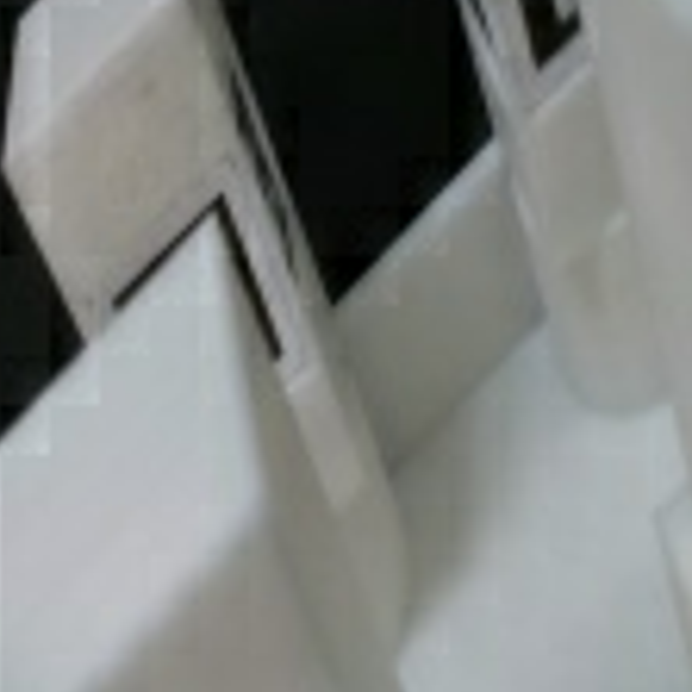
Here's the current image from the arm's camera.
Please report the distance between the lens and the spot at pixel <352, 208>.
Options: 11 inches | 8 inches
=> 8 inches
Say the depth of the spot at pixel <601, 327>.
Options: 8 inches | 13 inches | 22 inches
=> 8 inches
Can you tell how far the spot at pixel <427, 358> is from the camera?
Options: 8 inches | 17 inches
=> 8 inches
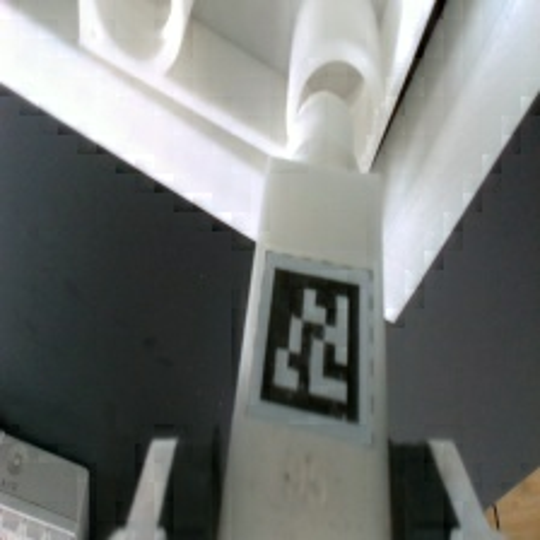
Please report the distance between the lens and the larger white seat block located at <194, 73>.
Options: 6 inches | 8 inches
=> 6 inches
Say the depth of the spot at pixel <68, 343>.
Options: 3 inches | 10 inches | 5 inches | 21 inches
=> 10 inches
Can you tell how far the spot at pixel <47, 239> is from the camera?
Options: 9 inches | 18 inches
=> 9 inches
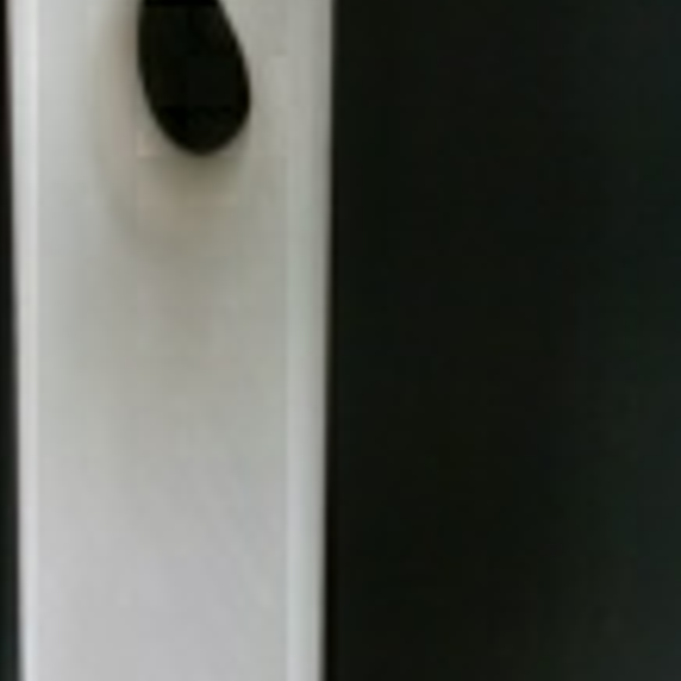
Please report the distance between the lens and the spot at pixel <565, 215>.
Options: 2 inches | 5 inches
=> 5 inches
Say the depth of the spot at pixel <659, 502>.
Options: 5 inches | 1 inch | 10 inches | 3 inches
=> 5 inches
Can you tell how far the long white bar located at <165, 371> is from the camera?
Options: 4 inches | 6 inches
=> 4 inches
